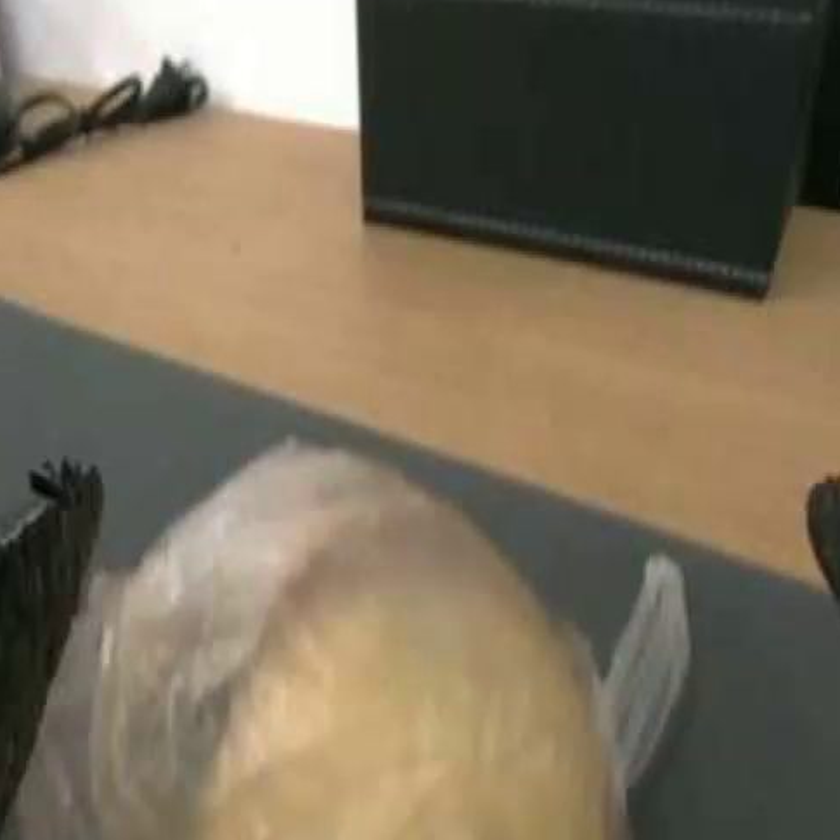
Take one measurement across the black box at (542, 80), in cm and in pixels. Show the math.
Physical span ≈ 19.6 cm
Edges: (361, 52), (807, 122)
Span in the image = √((807 − 361)² + (122 − 52)²) = 451 px
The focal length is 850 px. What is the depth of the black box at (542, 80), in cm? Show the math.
Distance = focal length × physical span ÷ span in the image = 850 × 19.6 ÷ 451 = 36.9 cm
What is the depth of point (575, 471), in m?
0.274
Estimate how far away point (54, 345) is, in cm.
34.9
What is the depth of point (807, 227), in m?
0.408
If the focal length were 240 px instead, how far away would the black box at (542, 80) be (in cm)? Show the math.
Distance = focal length × physical span ÷ span in the image = 240 × 19.6 ÷ 451 = 10.4 cm
